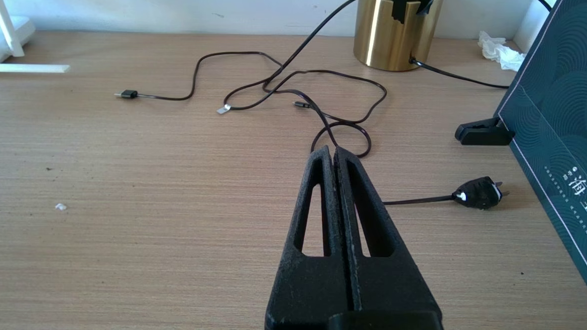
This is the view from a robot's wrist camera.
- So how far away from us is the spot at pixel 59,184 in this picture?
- The camera is 354 mm from the spot at pixel 59,184.
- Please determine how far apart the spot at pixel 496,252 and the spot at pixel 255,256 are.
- The distance is about 222 mm.
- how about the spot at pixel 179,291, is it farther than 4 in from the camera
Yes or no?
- Yes
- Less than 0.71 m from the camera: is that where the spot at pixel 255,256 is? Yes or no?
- Yes
